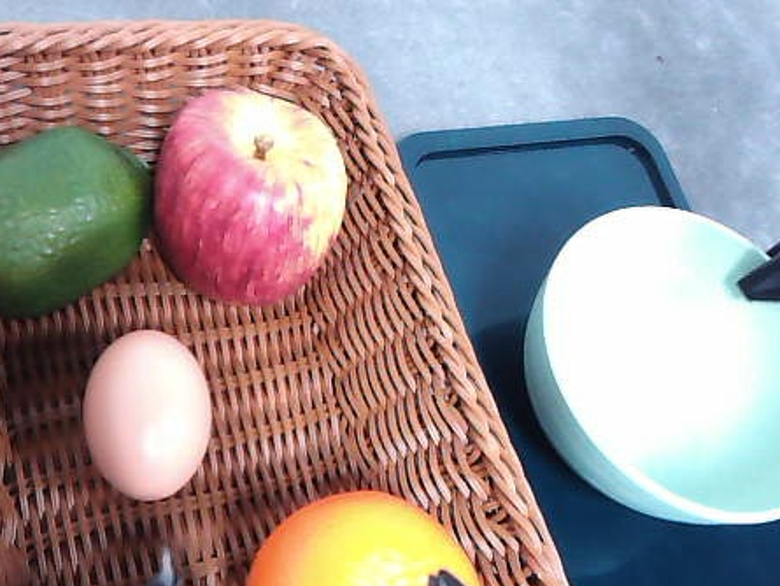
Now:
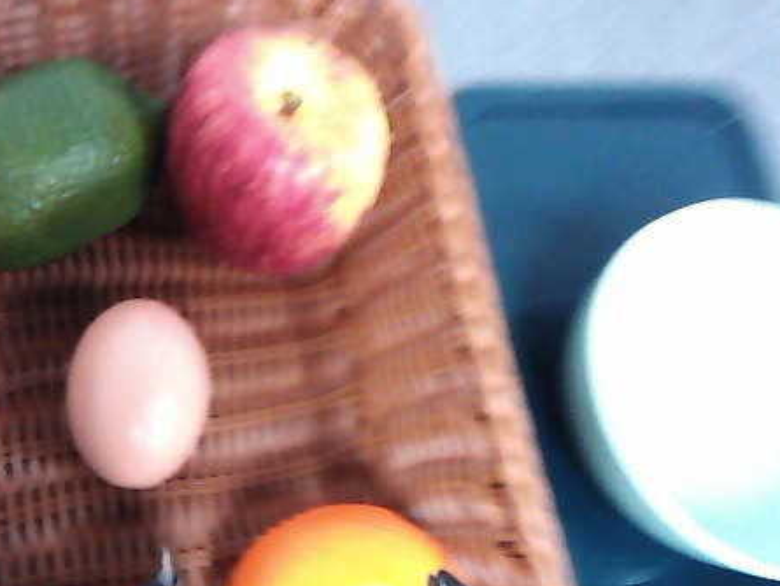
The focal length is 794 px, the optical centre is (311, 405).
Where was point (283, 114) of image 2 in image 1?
[257, 155]
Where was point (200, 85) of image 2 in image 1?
[184, 136]
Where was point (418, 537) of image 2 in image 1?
[416, 512]
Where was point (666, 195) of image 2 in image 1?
[590, 215]
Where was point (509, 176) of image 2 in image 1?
[451, 209]
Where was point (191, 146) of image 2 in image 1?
[179, 191]
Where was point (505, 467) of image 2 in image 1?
[487, 444]
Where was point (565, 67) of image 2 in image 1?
[487, 116]
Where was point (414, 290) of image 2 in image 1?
[384, 303]
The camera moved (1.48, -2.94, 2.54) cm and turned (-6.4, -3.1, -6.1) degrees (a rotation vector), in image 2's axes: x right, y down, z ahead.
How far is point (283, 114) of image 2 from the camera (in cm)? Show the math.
Same point in image 1: (257, 155)
Lens distortion: small
Without the rotation = (257, 155) rotated by (6.4, 3.1, 6.1) degrees = (331, 52)
Parallax in y = 52 - 114 = -62 px
Pixels from centre = 52 - 405 = -353 px
Depth = (focal length * move down - pixels from centre * move ahead) / parallax = (794 * (-2.94) - (-353) * 2.54) / (-62) = (-2334.36 - (-896.62)) / (-62) = -1437.74 / (-62) = 23.2 cm
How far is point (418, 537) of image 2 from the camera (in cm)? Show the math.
Same point in image 1: (416, 512)
Lens distortion: small
Without the rotation = (416, 512) rotated by (6.4, 3.1, 6.1) degrees = (452, 436)
Parallax in y = 436 - 537 = -101 px
Pixels from centre = 436 - 405 = 31 px
Depth = (focal length * move down - pixels from centre * move ahead) / parallax = (794 * (-2.94) - 31 * 2.54) / (-101) = (-2334.36 - 78.74) / (-101) = -2413.1 / (-101) = 23.9 cm
